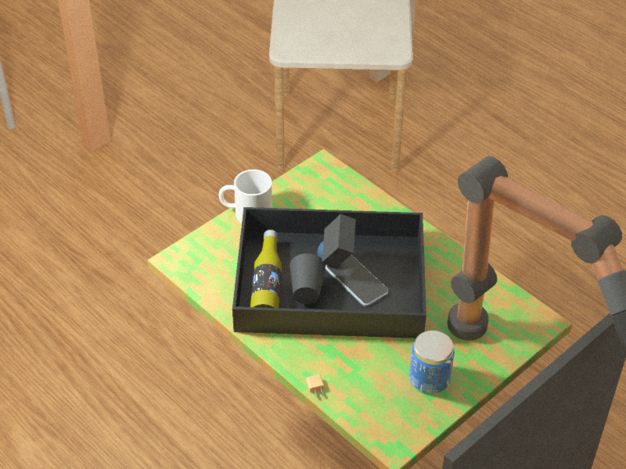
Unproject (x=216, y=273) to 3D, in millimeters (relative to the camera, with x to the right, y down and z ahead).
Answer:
(-213, 87, 2638)

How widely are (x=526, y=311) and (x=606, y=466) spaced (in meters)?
0.823

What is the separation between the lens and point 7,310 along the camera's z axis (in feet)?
11.622

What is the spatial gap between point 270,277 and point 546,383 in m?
0.651

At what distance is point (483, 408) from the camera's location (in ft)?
10.849

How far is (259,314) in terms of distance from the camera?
2.479 meters

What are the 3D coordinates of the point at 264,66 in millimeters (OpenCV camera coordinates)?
(-175, -611, 4361)

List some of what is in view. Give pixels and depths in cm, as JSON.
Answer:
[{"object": "plug", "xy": [315, 384], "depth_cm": 241.1}, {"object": "bottle", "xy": [267, 274], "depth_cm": 255.3}]

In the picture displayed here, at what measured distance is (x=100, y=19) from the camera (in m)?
4.555

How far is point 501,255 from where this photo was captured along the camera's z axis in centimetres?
371.2

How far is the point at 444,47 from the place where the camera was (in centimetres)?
444.9

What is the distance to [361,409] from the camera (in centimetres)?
238.7

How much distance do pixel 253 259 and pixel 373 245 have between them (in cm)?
27.3

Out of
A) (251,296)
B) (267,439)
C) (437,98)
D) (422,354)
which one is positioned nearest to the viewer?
(422,354)

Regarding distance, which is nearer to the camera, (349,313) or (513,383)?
(349,313)

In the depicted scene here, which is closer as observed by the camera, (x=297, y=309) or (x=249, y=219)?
(x=297, y=309)

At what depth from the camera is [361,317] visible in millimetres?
2474

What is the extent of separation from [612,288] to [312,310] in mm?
620
